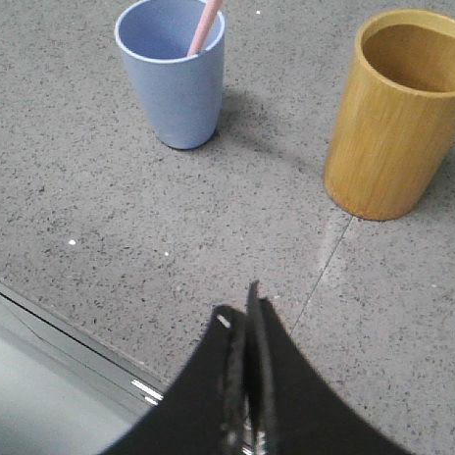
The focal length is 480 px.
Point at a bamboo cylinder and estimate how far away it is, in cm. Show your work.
Location: (420, 70)
Edges: (339, 204), (446, 15)
Span in the image = √((446 - 339)² + (204 - 15)²) = 217 px
Actual span ≈ 14.7 cm
Distance from the camera = focal length · actual span / span in the image = 480 · 14.7 / 217 = 32.5 cm
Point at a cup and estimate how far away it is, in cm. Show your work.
Location: (177, 87)
Edges: (127, 71), (223, 71)
Span in the image = 223 - 127 = 96 px
Actual span ≈ 6.9 cm
Distance from the camera = focal length · actual span / span in the image = 480 · 6.9 / 96 = 34.5 cm
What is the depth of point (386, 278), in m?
0.351
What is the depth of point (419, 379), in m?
0.311
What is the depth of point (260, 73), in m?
0.474
